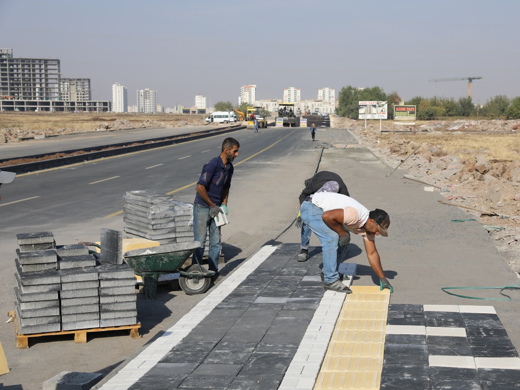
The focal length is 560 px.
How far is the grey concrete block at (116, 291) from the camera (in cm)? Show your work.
Edges: (98, 291), (135, 289)
True span ≈ 39.5 cm
Span in the image = sqrt((135 - 98)^2 + (291 - 289)^2) = 37 px
Distance = focal length * true span / span in the image = 560 * 39.5 / 37 = 597.8 cm
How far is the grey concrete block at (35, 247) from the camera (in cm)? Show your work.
Edges: (19, 248), (55, 245)
True span ≈ 40.6 cm
Span in the image = sqrt((55 - 19)^2 + (248 - 245)^2) = 36 px
Distance = focal length * true span / span in the image = 560 * 40.6 / 36 = 631.6 cm
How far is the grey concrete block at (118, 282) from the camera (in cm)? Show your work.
Edges: (99, 283), (136, 280)
True span ≈ 40.1 cm
Span in the image = sqrt((136 - 99)^2 + (283 - 280)^2) = 37 px
Distance = focal length * true span / span in the image = 560 * 40.1 / 37 = 606.9 cm
